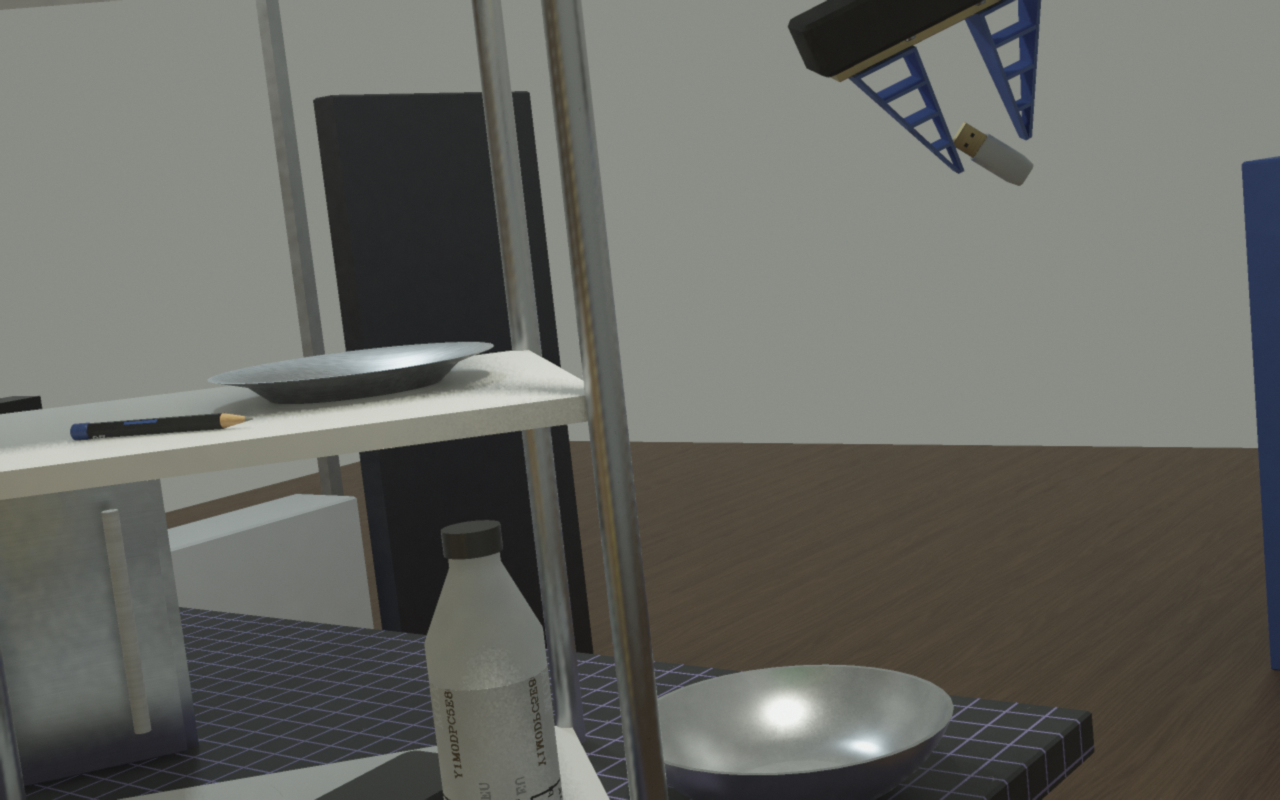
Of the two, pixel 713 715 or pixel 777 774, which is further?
pixel 713 715

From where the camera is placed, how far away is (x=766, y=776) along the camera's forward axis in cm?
84.0

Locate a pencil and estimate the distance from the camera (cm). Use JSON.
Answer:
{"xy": [155, 426], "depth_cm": 77.5}

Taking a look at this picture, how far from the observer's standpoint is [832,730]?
3.255 ft

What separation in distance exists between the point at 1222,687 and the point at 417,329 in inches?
63.36

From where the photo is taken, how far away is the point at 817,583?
3909 millimetres

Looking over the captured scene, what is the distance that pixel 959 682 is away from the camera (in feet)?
10.011

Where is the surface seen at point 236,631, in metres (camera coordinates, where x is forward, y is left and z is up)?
(1.464, 0.369, -0.212)

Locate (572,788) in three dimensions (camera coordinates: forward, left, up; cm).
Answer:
(94.6, 4.0, -23.0)

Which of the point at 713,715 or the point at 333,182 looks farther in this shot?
the point at 333,182

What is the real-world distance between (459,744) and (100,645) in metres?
0.417

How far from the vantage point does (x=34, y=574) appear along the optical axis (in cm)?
107.9

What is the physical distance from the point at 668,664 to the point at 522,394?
1.593ft

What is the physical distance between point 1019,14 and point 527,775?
43.5 centimetres

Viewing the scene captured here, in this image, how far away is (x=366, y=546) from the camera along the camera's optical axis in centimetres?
495.1

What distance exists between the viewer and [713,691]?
3.311ft

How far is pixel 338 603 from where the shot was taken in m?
2.801

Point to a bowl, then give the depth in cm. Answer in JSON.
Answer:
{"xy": [800, 733], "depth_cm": 99.7}
